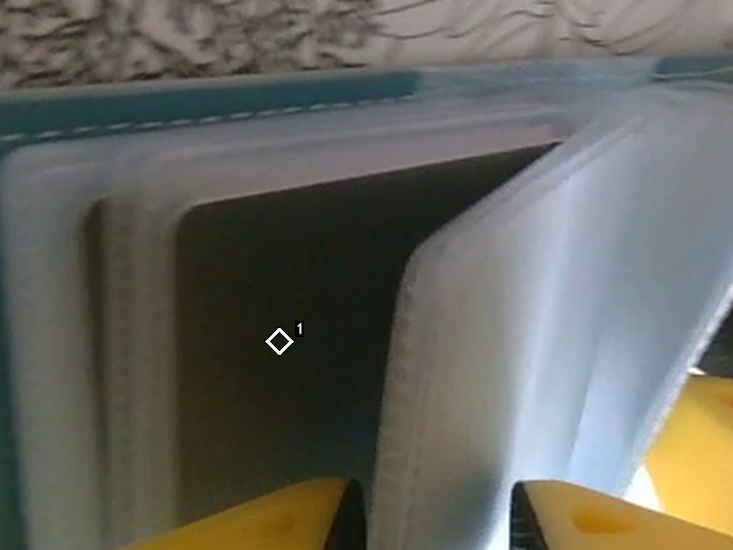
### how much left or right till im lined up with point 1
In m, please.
0.018 meters to the left

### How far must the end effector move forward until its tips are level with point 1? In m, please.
0.008 meters

